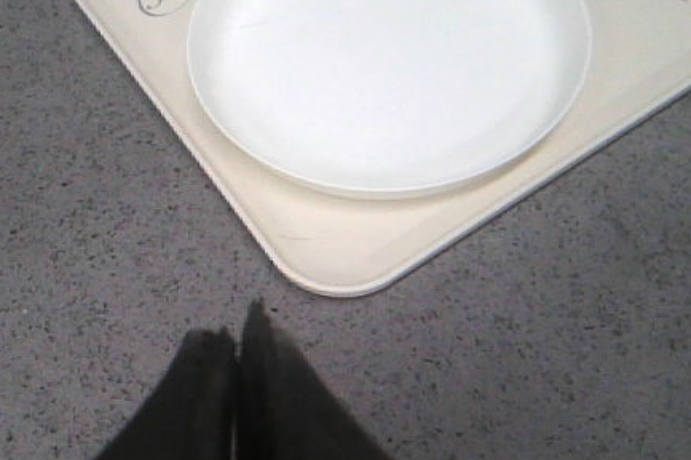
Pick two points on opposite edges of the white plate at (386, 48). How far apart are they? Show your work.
Actual span ≈ 18.3 cm
Edge pixels: (187, 48), (591, 48)
Span in the image = 591 - 187 = 404 px
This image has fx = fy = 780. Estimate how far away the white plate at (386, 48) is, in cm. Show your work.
Depth = focal length × actual span / span in the image = 780 × 18.3 / 404 = 35.3 cm
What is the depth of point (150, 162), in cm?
36.7
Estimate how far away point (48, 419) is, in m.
0.305
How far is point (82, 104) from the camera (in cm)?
39.2
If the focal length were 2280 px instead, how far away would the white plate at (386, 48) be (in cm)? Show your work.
Depth = focal length × actual span / span in the image = 2280 × 18.3 / 404 = 103.3 cm
